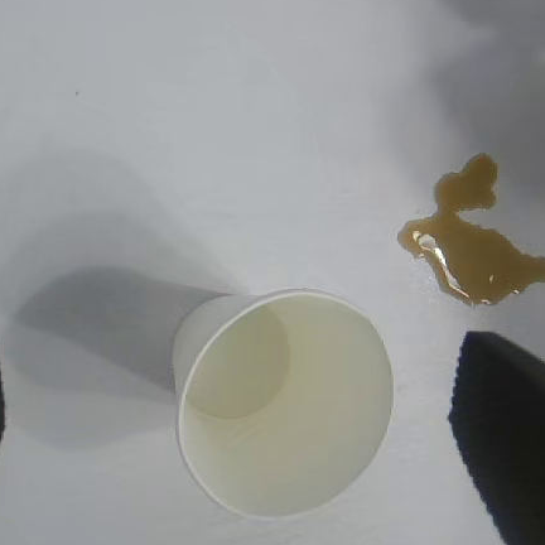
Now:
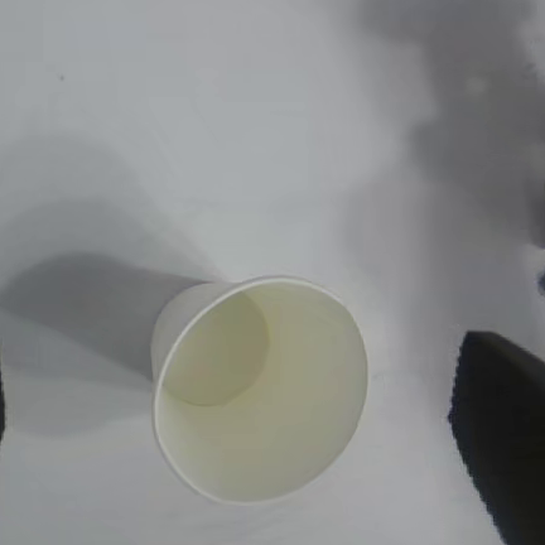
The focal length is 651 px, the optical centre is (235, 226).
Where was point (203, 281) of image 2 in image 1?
[224, 294]
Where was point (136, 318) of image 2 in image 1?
[156, 331]
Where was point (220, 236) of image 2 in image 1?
[240, 247]
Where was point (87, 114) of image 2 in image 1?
[105, 124]
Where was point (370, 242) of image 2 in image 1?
[394, 252]
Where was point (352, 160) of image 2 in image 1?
[375, 168]
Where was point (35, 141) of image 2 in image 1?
[53, 152]
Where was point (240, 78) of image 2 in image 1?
[259, 86]
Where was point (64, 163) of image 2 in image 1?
[82, 174]
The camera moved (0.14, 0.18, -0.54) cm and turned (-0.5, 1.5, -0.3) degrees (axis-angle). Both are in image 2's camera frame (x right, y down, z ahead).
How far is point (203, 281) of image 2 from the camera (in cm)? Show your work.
Match in image 1: (224, 294)
Lens distortion: small
Corrected for the turn = (224, 294) rotated by (0.5, -1.5, 0.3) degrees = (207, 288)
Disparity in y = 288 − 281 = 7 px, too small to triangulate
Depth by eye ≈ 28.2 cm
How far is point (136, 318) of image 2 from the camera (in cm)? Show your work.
Match in image 1: (156, 331)
Lens distortion: small
Corrected for the turn = (156, 331) rotated by (0.5, -1.5, 0.3) degrees = (138, 325)
Disparity in y = 325 − 318 = 7 px, too small to triangulate
Depth by eye ≈ 27.5 cm
